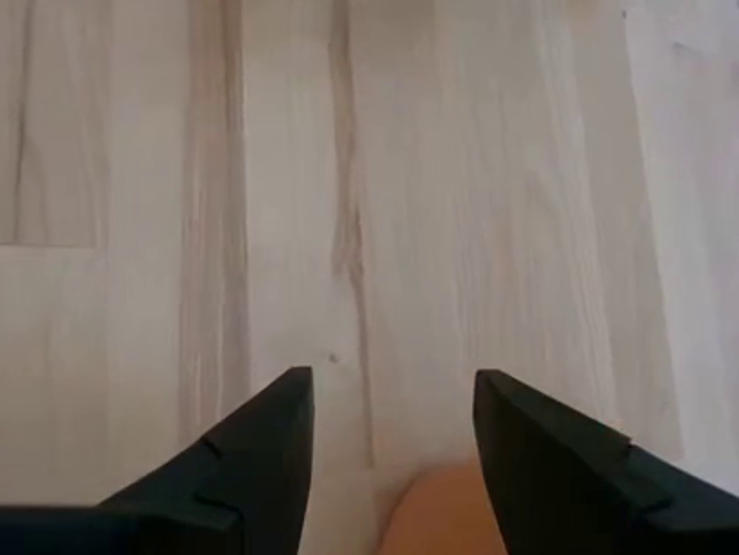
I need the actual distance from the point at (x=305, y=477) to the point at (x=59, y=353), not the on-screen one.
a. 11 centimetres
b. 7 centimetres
a
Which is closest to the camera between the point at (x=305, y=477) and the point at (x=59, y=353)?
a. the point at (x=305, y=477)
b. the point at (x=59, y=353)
a
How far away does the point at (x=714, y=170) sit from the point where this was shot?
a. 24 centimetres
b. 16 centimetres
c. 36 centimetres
c
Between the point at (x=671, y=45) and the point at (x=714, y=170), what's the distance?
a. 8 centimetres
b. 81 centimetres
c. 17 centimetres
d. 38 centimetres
a
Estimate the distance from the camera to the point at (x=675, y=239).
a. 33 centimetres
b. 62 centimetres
a
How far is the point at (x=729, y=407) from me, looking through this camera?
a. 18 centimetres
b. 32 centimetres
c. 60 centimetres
b
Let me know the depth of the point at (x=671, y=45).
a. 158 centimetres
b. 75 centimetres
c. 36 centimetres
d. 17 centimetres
c
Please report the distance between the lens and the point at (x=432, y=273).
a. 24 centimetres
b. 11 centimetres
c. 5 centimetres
a
